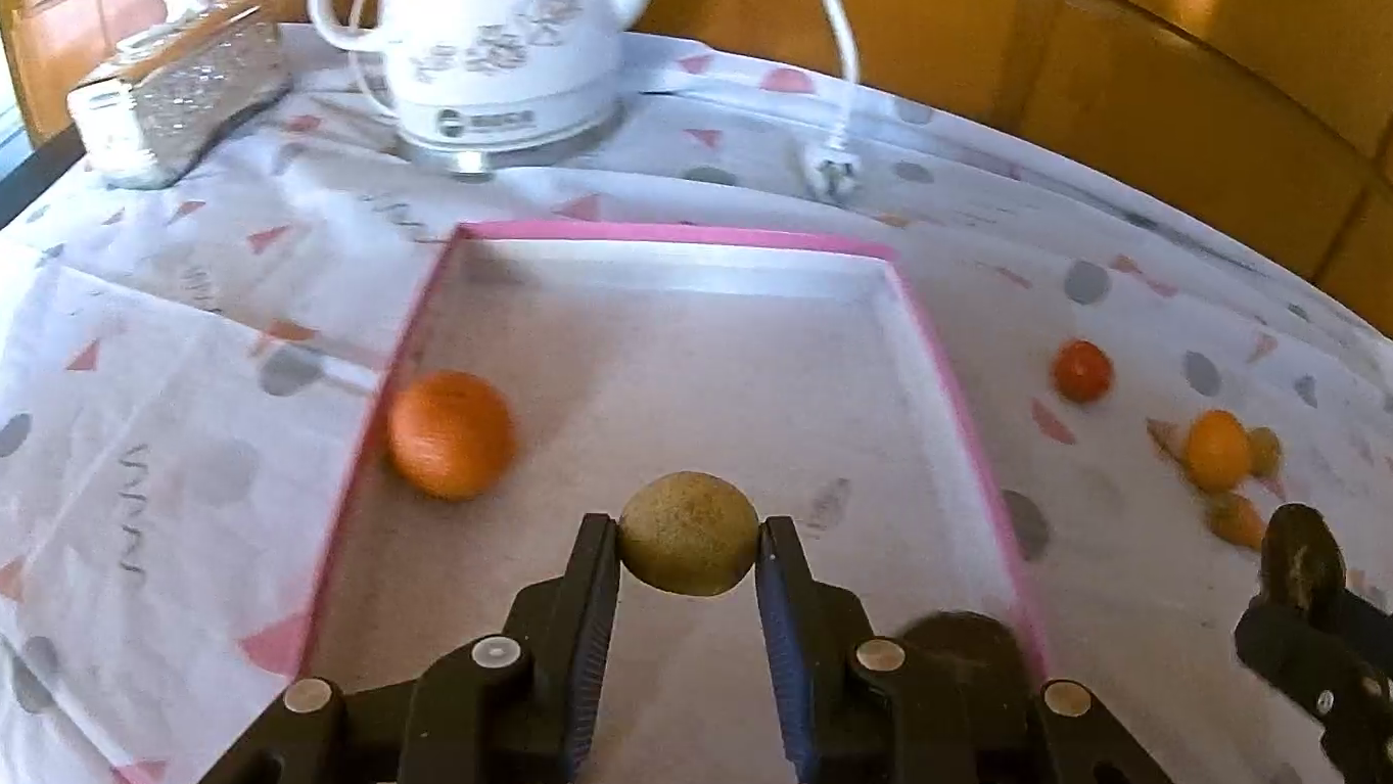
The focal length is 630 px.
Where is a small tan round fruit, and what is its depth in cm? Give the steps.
Position in the image: (686, 531)
Edge pixels: (617, 523), (755, 543)
Size in pixels = √((755 - 617)² + (543 - 523)²) = 139 px
True size ≈ 2.6 cm
Depth = focal length × true size / size in pixels = 630 × 2.6 / 139 = 11.8 cm
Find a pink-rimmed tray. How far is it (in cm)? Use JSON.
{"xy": [954, 411], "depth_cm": 19.4}
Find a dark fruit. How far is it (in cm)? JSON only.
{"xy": [963, 638], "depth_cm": 14.1}
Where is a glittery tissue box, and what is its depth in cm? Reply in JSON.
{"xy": [177, 93], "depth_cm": 30.5}
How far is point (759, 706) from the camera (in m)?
0.148
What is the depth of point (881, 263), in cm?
25.1
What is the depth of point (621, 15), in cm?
32.5
